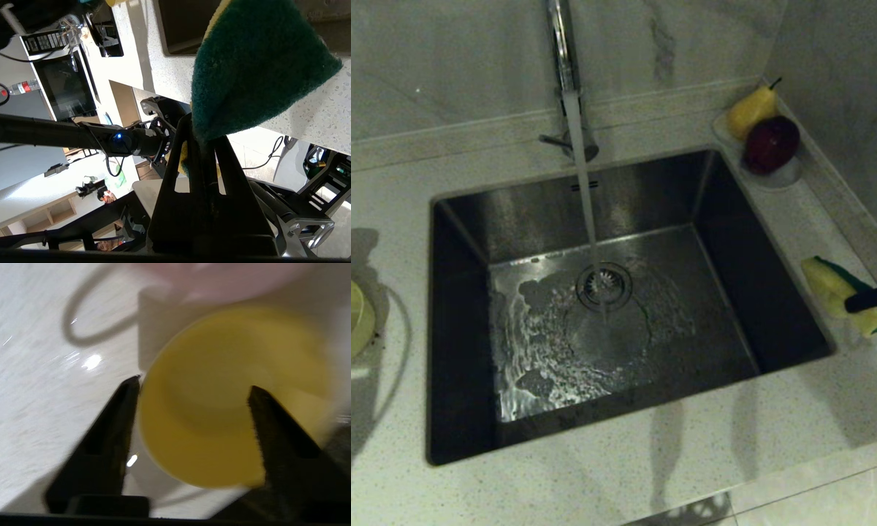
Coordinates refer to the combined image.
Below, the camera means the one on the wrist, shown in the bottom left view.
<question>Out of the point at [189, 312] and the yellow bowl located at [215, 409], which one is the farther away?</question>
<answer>the yellow bowl located at [215, 409]</answer>
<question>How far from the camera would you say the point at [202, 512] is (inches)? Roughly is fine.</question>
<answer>10 inches</answer>
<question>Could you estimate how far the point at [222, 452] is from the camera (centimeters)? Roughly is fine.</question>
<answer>19 centimeters</answer>
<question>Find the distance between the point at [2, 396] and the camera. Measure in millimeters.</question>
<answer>175 millimeters</answer>
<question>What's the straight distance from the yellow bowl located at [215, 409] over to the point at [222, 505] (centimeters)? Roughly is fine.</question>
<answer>12 centimeters</answer>
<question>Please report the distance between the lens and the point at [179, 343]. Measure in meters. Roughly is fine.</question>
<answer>0.17 meters</answer>
